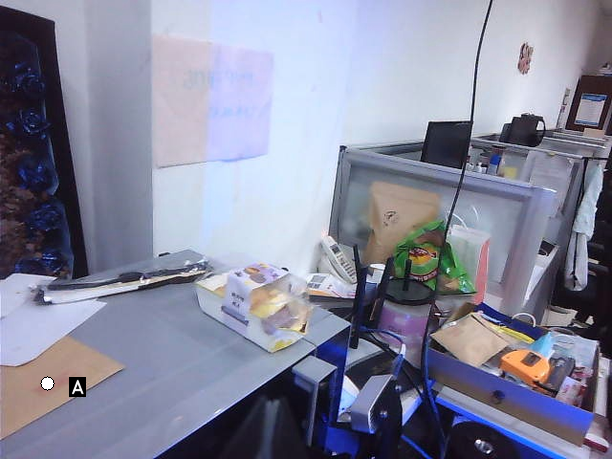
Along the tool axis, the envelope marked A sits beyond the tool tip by 202 millimeters.
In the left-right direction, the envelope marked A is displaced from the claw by 226 millimeters left.
